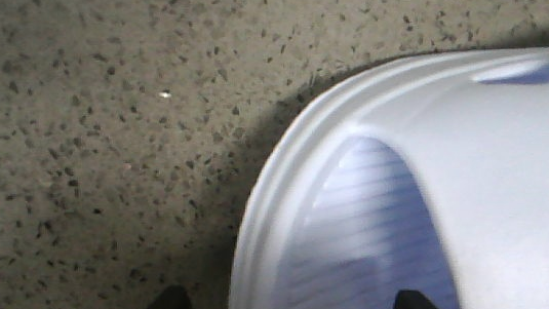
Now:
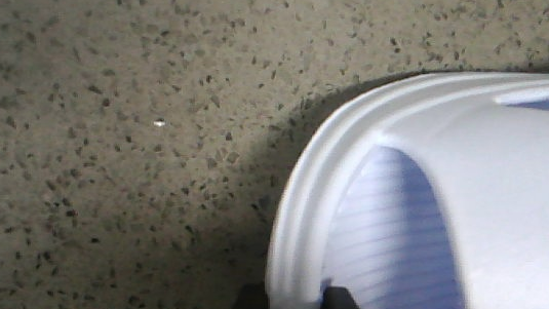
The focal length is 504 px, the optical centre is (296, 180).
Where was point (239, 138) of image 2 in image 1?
[246, 112]
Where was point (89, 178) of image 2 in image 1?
[93, 147]
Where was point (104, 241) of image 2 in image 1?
[106, 212]
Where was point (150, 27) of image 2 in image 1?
out of view
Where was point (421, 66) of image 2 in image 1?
[433, 45]
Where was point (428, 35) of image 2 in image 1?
[442, 14]
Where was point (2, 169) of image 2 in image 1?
[4, 135]
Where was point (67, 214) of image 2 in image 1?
[69, 183]
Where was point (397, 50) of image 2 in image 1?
[410, 28]
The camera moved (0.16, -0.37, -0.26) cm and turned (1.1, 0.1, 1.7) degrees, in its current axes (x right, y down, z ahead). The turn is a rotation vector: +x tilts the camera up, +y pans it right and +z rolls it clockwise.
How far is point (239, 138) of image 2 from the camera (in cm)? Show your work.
Same point in image 1: (246, 112)
Lens distortion: small
With the camera's turn undone = (246, 112) rotated by (-1.1, -0.1, -1.7) degrees = (243, 123)
Shift in y = 123 − 138 = -15 px
Pixels from centre = 123 − 180 = -57 px
Depth = (focal length × move down − pixels from centre × move ahead) / shift = (504 × (-0.37) − (-57) × (-0.26)) / (-15) = (-186.48 − 14.82) / (-15) = -201.3 / (-15) = 13.4 cm
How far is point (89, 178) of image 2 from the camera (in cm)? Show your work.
Same point in image 1: (93, 147)
Lens distortion: small
With the camera's turn undone = (93, 147) rotated by (-1.1, -0.1, -1.7) degrees = (91, 163)
Shift in y = 163 − 178 = -15 px
Pixels from centre = 163 − 180 = -17 px
Depth = (focal length × move down − pixels from centre × move ahead) / shift = (504 × (-0.37) − (-17) × (-0.26)) / (-15) = (-186.48 − 4.42) / (-15) = -190.9 / (-15) = 12.7 cm
